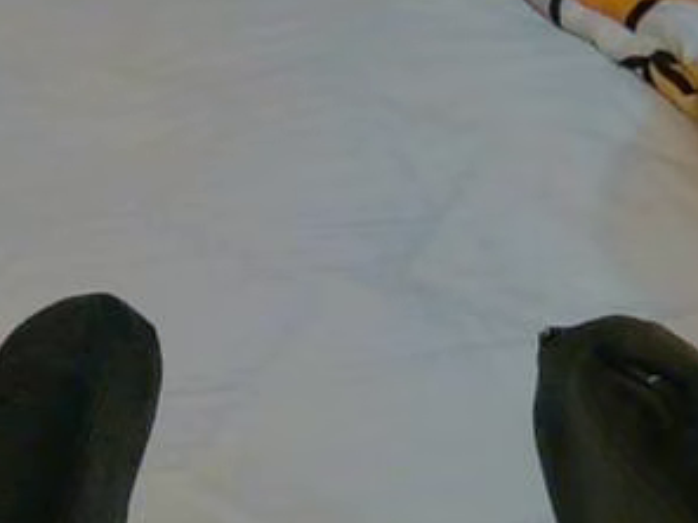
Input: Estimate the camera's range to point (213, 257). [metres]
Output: 0.377 m
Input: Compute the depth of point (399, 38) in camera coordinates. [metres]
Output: 0.482 m
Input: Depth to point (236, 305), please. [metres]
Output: 0.359 m
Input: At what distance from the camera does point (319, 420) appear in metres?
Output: 0.321 m
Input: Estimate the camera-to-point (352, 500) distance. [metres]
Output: 0.301 m
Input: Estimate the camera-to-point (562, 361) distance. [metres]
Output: 0.102 m
